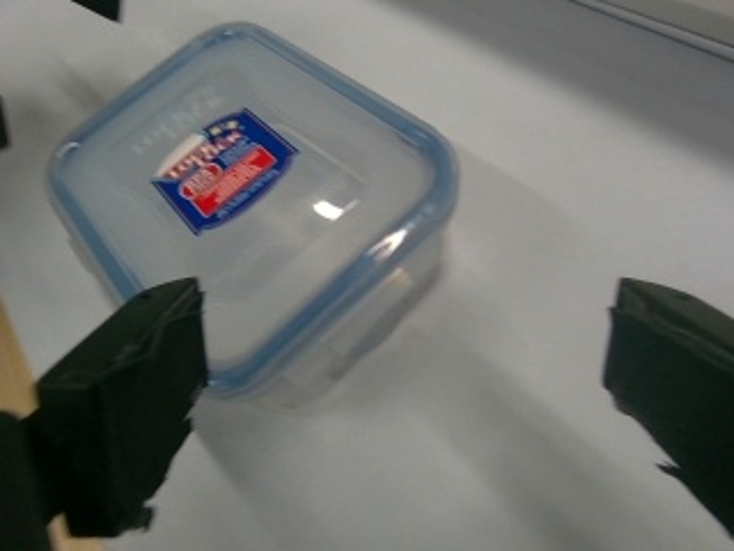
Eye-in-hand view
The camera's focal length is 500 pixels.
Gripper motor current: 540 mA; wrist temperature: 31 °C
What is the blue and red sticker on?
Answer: The lid of the container
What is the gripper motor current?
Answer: 540 mA
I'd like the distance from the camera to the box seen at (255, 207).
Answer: I'd estimate 13.5 centimetres.
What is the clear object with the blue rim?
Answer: It is a food storage container with a lid.
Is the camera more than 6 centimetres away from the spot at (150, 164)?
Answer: Yes.
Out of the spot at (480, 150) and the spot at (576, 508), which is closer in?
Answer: That's the spot at (576, 508).
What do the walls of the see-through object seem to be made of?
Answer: Clear plastic
